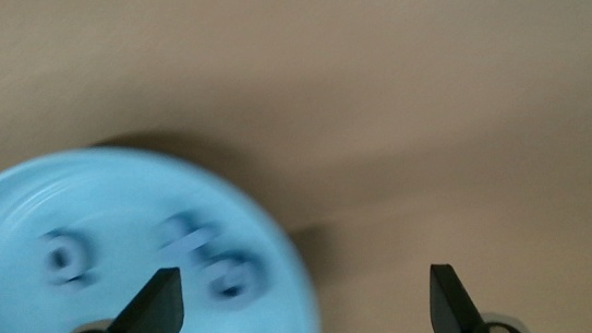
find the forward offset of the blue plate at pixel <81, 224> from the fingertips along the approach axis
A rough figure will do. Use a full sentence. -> To be level with the blue plate at pixel <81, 224>, the gripper must still advance 6 centimeters.
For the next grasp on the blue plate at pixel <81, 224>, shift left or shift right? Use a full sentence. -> In this image, the blue plate at pixel <81, 224> sits on the gripper's left.
